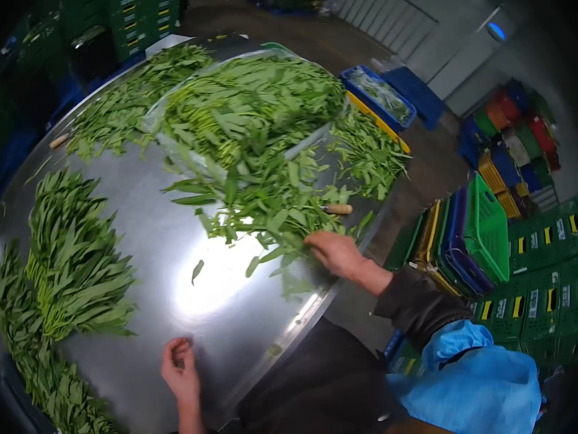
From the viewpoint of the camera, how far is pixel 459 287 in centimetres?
104.0

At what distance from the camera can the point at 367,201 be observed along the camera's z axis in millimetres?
699

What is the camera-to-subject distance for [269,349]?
0.468 m

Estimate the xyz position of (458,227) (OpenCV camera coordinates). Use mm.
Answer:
(947, 59, 978)

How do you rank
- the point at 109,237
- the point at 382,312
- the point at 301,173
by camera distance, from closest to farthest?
1. the point at 382,312
2. the point at 109,237
3. the point at 301,173

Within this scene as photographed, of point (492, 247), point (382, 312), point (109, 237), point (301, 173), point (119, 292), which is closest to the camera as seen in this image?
point (382, 312)

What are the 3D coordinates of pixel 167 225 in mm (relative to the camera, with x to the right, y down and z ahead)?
(-302, 21, 494)

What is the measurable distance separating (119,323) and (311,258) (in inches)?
20.27

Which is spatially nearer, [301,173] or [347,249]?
[347,249]

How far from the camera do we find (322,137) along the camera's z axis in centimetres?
73.2

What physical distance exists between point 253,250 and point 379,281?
29.3 cm

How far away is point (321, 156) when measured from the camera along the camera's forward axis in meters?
0.689

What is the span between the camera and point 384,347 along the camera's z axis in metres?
1.398

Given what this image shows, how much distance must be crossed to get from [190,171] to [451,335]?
63.2cm

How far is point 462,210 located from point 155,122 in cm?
157.8

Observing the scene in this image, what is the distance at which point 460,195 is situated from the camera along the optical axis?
3.921ft

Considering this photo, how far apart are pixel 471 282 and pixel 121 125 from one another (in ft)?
5.960

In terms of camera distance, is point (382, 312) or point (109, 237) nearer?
point (382, 312)

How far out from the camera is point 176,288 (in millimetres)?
448

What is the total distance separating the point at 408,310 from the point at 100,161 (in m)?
0.854

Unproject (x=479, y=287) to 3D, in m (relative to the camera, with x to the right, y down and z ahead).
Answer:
(1.168, 0.433, 0.943)

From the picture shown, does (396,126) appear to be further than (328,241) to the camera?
Yes

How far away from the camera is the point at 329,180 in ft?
2.235
